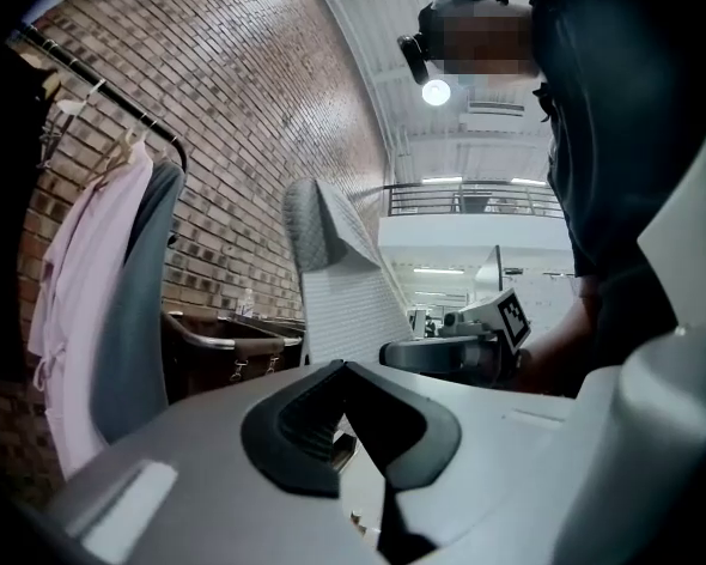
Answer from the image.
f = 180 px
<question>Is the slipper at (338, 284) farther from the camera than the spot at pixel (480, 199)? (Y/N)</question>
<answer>N</answer>
